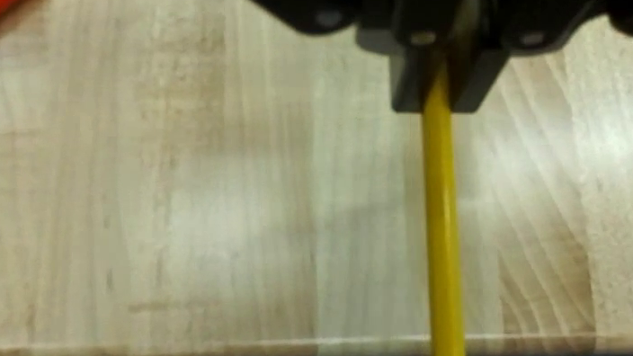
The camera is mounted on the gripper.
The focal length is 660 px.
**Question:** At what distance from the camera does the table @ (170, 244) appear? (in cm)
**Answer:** 19.8cm, roughly.

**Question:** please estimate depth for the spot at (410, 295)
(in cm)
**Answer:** 19.8cm.

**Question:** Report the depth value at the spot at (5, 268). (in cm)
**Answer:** I'd estimate 19.6cm.

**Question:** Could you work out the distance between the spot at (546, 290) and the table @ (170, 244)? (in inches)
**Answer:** About 4.4in apart.

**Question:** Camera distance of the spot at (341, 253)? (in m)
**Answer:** The spot at (341, 253) sits about 0.199m away.

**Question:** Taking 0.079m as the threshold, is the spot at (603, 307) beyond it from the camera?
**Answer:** Yes.

